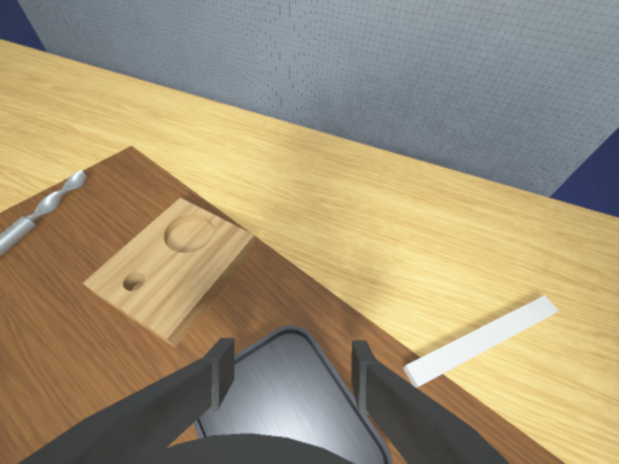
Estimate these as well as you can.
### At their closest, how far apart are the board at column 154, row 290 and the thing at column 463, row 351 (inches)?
5.3

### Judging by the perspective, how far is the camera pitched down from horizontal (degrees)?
53

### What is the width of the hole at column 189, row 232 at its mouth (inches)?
1.4

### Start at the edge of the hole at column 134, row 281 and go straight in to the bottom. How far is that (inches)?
0.5

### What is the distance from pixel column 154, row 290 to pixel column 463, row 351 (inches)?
8.1

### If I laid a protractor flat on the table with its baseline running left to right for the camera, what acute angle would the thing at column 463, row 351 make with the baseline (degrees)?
24

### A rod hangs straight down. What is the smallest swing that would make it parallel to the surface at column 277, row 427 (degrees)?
90

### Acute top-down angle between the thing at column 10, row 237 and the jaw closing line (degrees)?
73

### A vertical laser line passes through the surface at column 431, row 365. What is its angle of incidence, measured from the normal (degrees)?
0

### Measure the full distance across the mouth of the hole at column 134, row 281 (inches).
0.5

